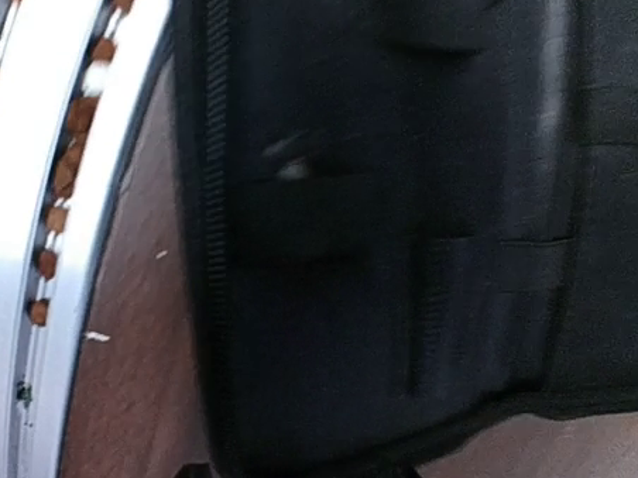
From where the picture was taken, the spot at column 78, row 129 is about 110 mm away.
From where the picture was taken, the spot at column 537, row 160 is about 133 mm away.
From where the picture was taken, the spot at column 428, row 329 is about 141 mm away.
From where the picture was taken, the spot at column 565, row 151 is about 135 mm away.
